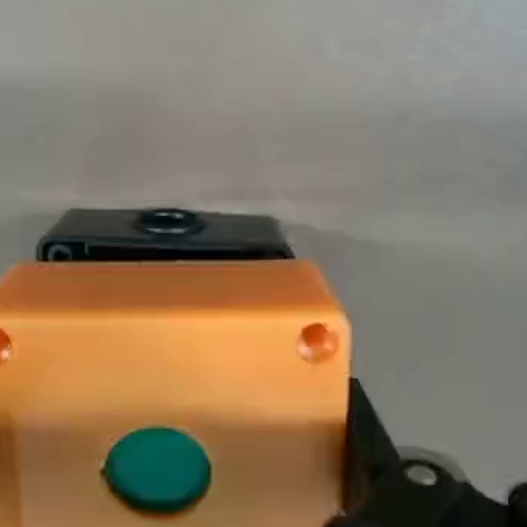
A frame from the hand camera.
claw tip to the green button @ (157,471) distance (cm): 3.6
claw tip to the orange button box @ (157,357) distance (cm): 4.4
